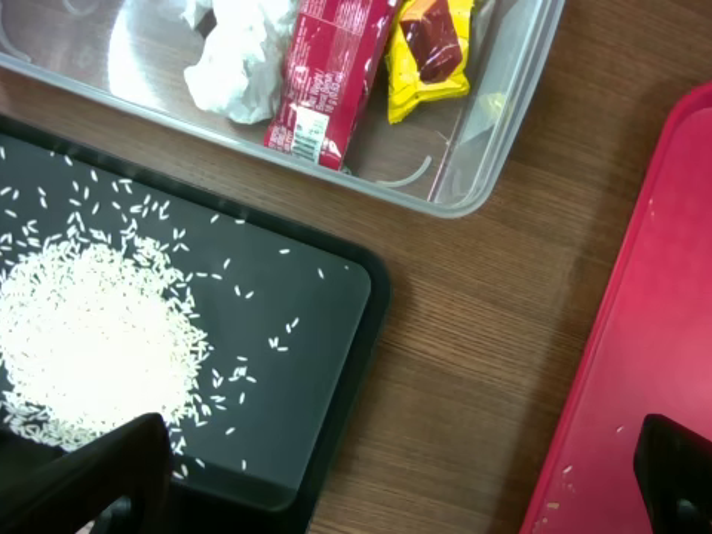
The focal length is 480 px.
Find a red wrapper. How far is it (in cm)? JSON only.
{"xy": [341, 28], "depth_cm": 24.9}
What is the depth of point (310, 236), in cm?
29.4
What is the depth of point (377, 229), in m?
0.302
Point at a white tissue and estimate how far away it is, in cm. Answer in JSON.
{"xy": [233, 80], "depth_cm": 23.9}
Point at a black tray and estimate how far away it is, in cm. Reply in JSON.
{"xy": [226, 502], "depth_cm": 29.3}
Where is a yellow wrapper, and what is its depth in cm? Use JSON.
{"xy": [427, 57], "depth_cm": 26.5}
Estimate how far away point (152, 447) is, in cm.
8.8
